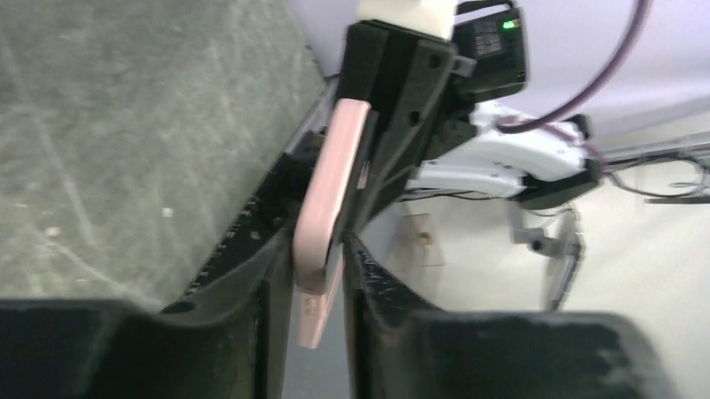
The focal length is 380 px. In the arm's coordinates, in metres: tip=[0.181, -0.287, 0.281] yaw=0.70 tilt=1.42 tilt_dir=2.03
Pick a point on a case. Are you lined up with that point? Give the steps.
Case: pixel (332, 180)
Spot straight below the gripper: (22, 286)
Error right in the picture ≈ -0.015 m (measured parallel to the ground, though from here the point appears right of the landing spot)
Error up in the picture ≈ 0.013 m
Picture right, in the arm's axes = (cos(yaw), sin(yaw)) = (cos(0.70), sin(0.70)) = (0.765, 0.644)
Picture up, in the arm's axes = (-sin(yaw), cos(yaw)) = (-0.644, 0.765)
Move = error right * picture right + error up * picture up = -0.015 * (0.765, 0.644) + 0.013 * (-0.644, 0.765) = (-0.020, 0.000) m
Target = tip + move = (0.181, -0.287) + (-0.020, 0.000) = (0.161, -0.287) m
Distance to move = sqrt((-0.020)^2 + 0.000^2) = 0.02000 m
Lined up (within 0.02 m)? 0.02000 >= 0.02, so no
